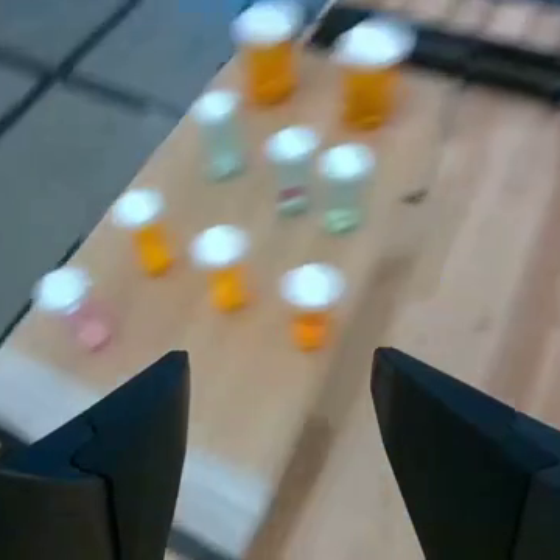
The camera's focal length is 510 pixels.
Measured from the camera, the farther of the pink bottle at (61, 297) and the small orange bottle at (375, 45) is the small orange bottle.
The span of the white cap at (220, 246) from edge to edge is 3.1 cm.
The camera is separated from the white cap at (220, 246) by 28.4 cm.
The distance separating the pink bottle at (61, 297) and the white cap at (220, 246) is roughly 9.3 cm.
